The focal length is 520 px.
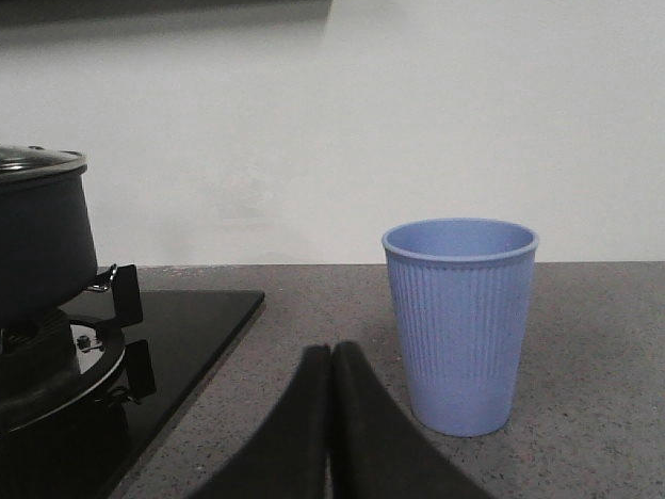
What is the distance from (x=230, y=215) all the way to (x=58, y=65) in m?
0.243

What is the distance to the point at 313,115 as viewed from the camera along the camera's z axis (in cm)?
54.1

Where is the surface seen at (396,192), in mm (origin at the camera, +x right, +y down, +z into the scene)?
(68, -60, 552)

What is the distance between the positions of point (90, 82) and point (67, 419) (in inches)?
15.33

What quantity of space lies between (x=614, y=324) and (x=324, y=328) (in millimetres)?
226

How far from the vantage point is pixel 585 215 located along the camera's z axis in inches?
20.87

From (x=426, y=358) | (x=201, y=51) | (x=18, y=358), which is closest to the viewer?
(x=426, y=358)

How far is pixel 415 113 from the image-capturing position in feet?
1.727

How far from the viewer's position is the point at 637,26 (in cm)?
47.4

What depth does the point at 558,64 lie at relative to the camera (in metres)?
0.493

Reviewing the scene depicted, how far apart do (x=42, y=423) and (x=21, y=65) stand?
432mm

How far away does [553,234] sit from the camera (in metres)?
0.540

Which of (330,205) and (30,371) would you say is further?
(330,205)

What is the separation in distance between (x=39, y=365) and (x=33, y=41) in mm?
394

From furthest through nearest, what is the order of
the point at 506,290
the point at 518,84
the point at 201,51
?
the point at 201,51 > the point at 518,84 > the point at 506,290

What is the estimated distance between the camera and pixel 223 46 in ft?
1.757

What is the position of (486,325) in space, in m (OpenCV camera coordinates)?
(0.075, 0.037, 0.258)

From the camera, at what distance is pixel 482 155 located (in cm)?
52.8

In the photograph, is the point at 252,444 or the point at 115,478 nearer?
the point at 252,444

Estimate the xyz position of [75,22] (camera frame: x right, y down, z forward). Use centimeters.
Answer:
(-27.1, -23.8, 55.1)

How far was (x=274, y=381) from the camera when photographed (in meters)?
0.358

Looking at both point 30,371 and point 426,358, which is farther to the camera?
point 30,371

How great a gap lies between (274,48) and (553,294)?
357 millimetres
